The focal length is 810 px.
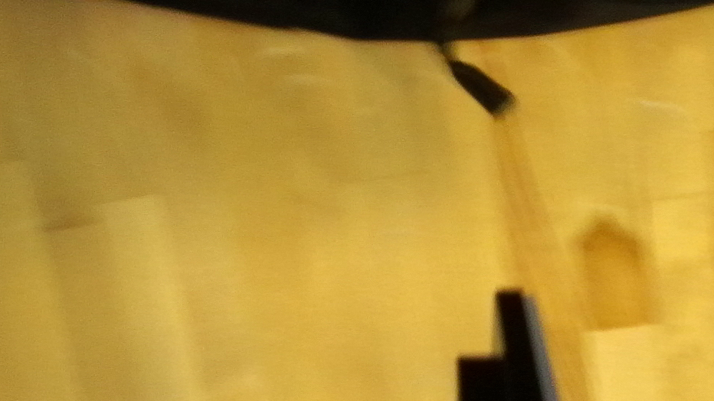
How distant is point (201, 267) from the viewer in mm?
356

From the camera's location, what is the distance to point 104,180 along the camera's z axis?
36.1 centimetres

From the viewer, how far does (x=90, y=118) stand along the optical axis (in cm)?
35.9

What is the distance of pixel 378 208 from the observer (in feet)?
1.107

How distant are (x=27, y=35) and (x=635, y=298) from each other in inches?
11.13

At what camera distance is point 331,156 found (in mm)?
339

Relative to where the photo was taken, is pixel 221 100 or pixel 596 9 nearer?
pixel 596 9

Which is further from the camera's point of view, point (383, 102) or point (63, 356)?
point (63, 356)

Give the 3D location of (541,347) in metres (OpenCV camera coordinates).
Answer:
(0.029, 0.023, 0.120)

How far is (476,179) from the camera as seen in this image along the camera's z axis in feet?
1.074

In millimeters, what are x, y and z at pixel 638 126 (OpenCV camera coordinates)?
(113, -30, 312)

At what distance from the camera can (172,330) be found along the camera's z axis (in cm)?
36.2

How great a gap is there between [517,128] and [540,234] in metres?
0.045

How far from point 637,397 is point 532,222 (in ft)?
0.288

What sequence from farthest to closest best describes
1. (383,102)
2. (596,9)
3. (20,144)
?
1. (20,144)
2. (383,102)
3. (596,9)

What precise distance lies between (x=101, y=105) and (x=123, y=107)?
0.010m

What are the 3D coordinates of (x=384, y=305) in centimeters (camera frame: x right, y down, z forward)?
(1.2, 4.6, 34.1)

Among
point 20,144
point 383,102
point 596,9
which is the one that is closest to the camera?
point 596,9

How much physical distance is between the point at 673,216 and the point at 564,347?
7.0 cm

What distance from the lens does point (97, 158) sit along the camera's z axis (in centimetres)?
36.0

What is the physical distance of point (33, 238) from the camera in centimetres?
37.0

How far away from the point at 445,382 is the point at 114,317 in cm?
15.3
